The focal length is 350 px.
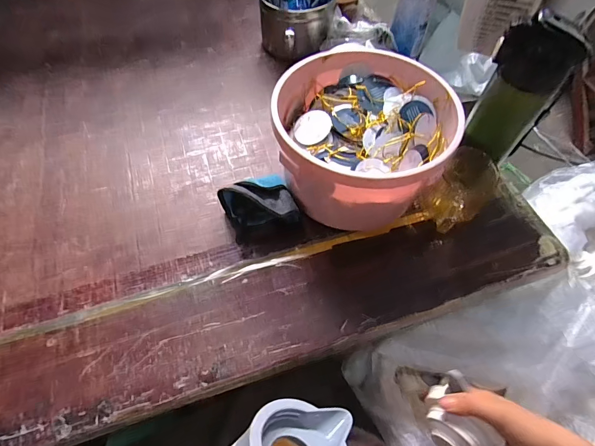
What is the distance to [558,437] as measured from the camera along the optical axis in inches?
12.92

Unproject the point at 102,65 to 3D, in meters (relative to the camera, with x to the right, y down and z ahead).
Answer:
(-0.363, -0.292, 0.668)

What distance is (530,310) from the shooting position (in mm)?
478

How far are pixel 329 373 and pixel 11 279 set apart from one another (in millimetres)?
422

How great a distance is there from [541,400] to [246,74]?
2.228 feet

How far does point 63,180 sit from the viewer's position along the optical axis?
52.4 centimetres

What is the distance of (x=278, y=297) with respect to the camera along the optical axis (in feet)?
1.42

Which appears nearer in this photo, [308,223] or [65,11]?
[308,223]

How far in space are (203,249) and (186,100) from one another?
298 mm

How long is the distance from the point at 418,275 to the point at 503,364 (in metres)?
0.18

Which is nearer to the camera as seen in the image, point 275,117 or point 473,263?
point 275,117

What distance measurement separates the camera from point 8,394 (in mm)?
367

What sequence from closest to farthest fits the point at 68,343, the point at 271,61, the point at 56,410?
the point at 56,410 → the point at 68,343 → the point at 271,61

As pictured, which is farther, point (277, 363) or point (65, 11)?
point (65, 11)

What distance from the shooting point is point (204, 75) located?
65.9cm

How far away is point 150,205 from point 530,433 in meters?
0.52

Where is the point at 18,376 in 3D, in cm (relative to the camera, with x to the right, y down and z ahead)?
(-30.1, 16.6, 37.7)

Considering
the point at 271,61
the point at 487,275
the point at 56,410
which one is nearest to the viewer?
the point at 56,410

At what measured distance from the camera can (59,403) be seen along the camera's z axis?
14.37 inches

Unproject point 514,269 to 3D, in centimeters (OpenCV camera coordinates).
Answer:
(28.5, 6.2, 46.3)

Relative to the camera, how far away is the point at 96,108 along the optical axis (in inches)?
23.95

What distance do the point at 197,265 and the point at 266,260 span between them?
8.9 centimetres

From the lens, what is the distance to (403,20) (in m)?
0.64
